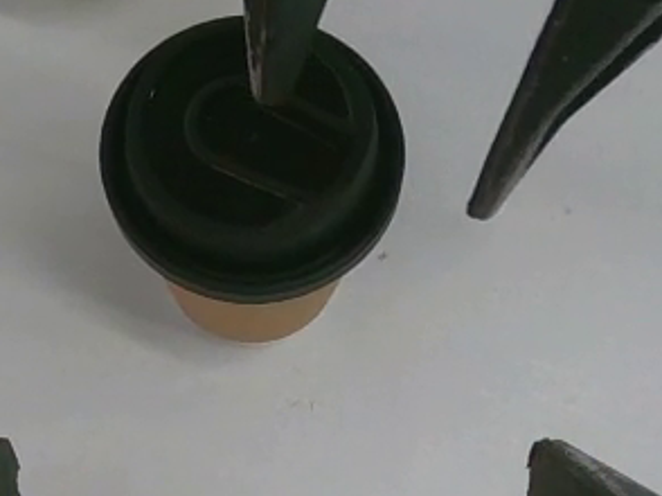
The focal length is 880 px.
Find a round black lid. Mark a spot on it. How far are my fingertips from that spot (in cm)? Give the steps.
Where the fingertips would meet: at (268, 470), depth ≈ 14.9 cm
Round black lid: at (255, 201), depth ≈ 24.8 cm
Ahead = object depth − fingertip depth = 24.8 − 14.9 = 9.9 cm
Right of the fingertips ≈ -0.5 cm
Down from the fingertips ≈ -6.4 cm
Total distance = √(ahead² + right² + down²) = √(9.9² + (-0.5)² + (-6.4)²) = 11.8 cm
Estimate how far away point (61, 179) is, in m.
0.36
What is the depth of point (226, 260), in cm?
25.1
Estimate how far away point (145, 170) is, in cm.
24.9
